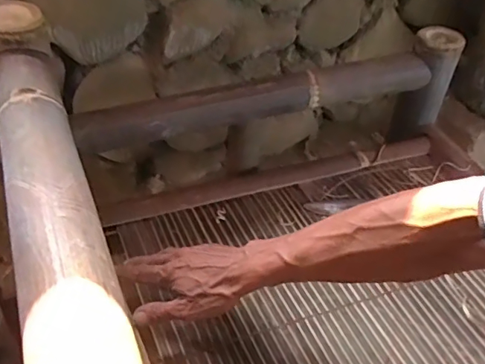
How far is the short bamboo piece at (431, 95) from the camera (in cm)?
86.3
